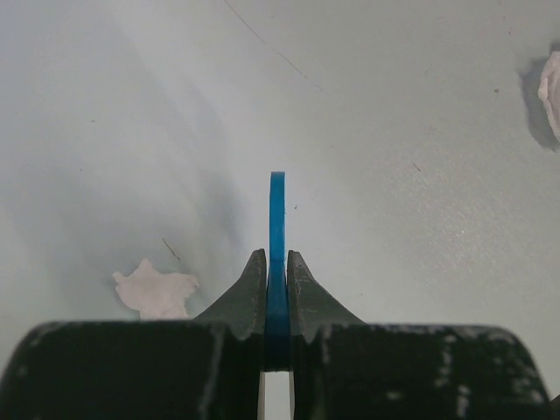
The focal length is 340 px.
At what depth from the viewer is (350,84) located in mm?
320

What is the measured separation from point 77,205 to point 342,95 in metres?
0.269

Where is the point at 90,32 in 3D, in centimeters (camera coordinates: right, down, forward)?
(-18.6, -17.4, 32.7)

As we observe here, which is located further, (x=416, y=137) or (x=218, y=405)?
(x=416, y=137)

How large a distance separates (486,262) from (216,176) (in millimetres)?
259

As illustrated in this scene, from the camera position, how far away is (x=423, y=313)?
308 millimetres

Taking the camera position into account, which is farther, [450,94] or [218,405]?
[450,94]

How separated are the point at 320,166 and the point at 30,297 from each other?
0.973ft

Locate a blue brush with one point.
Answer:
[277,219]

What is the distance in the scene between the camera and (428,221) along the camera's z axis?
31.2 centimetres

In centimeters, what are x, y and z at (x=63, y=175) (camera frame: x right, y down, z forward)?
(-20.8, -3.5, 32.1)

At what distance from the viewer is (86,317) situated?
0.313 metres

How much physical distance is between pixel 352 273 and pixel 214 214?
0.448ft

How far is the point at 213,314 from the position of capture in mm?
82

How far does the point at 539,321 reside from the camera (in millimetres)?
306

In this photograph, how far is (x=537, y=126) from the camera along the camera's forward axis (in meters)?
0.314

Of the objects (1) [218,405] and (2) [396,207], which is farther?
(2) [396,207]

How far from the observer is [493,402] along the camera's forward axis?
0.099 ft
